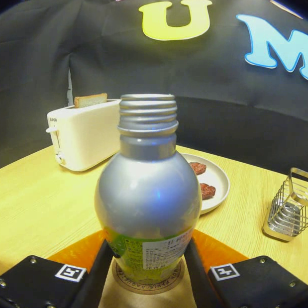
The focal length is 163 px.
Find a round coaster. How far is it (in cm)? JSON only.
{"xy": [146, 288], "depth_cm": 12.8}
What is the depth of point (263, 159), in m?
0.427
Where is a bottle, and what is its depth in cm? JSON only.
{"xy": [148, 194], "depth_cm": 7.0}
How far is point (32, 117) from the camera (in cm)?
71.0
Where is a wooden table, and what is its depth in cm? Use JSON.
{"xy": [25, 204], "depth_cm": 27.2}
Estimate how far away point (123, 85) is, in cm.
62.1
